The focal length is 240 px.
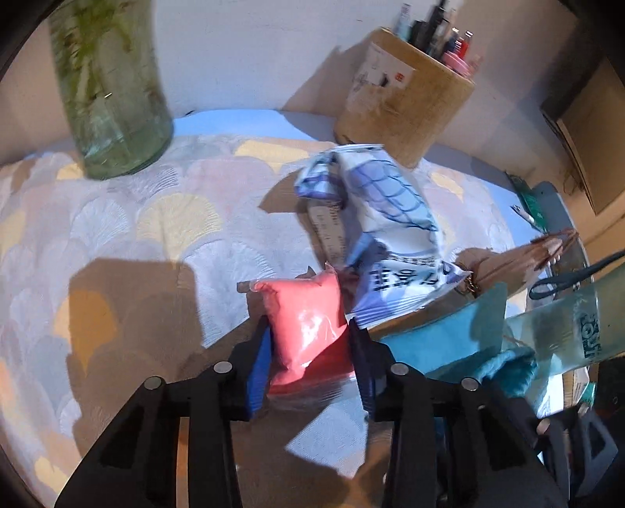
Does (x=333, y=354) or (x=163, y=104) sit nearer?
(x=333, y=354)

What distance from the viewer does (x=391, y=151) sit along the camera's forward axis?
177 mm

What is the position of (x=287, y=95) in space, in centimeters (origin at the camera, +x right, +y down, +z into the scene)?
(-2.3, -16.5, 19.7)

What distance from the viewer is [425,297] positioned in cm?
12.4

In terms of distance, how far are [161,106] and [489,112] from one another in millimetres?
387

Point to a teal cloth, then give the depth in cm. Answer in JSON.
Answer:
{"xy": [441, 332], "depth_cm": 10.9}

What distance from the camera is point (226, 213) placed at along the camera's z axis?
14.2 centimetres

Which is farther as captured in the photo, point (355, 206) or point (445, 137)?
point (445, 137)

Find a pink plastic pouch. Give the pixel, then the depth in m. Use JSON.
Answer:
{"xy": [305, 313], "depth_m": 0.107}

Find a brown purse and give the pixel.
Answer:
(520, 258)

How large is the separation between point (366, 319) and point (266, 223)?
0.271ft

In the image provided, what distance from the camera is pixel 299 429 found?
0.11 m

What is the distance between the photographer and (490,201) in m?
0.26

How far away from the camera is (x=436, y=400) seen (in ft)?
0.21

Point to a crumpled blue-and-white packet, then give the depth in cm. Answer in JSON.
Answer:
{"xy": [391, 219], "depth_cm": 11.4}

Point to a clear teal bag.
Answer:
(566, 328)

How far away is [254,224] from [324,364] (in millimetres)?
91

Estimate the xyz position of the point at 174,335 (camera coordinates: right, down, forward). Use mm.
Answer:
(-71, 39, 108)

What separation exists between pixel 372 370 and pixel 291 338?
3.9cm

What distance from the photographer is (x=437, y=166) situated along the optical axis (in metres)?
0.24

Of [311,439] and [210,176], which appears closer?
[311,439]

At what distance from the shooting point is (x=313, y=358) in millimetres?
103

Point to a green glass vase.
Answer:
(113, 98)
